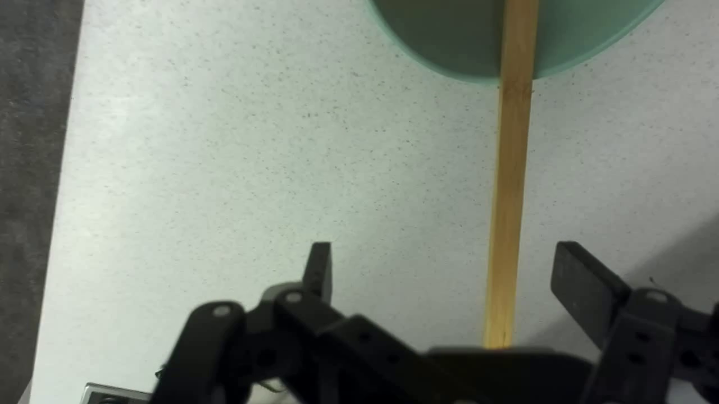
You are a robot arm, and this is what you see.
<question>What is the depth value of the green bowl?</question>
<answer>Roughly 228 millimetres from the viewpoint.</answer>
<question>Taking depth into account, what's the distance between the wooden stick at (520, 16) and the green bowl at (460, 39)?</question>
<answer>Looks like 36 millimetres.</answer>
